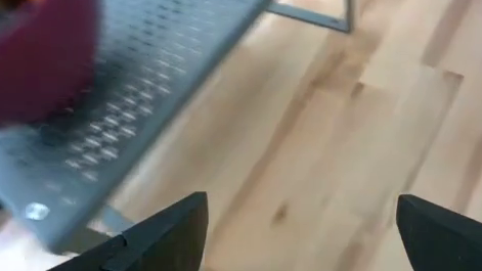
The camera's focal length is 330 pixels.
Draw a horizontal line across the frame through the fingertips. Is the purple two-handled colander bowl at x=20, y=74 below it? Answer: no
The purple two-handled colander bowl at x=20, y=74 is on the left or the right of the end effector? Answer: left
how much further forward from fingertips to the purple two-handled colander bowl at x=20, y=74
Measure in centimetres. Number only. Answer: 5.4
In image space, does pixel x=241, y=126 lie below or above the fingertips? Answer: above
